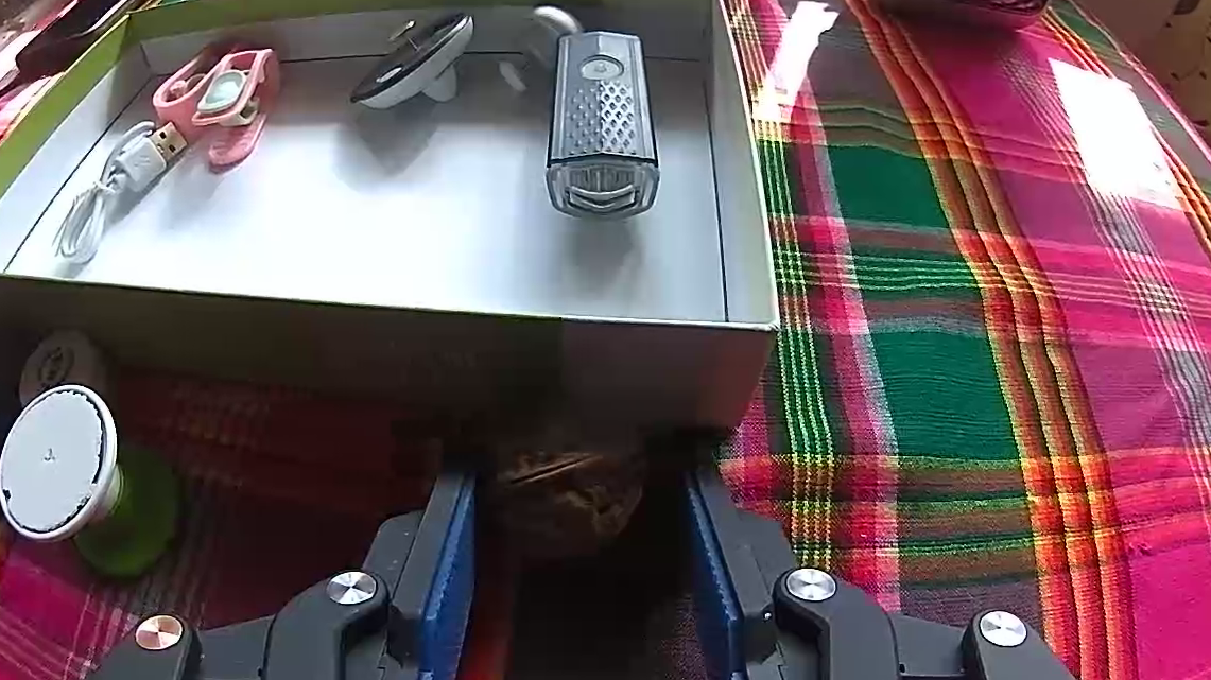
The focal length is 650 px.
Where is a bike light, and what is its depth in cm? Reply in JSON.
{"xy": [601, 124], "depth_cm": 16.0}
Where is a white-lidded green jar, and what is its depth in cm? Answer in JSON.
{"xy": [57, 464], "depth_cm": 9.5}
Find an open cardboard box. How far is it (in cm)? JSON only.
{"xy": [365, 320], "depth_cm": 11.4}
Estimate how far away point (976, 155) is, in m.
0.195
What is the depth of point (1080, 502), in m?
0.116
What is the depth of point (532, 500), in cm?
10.6
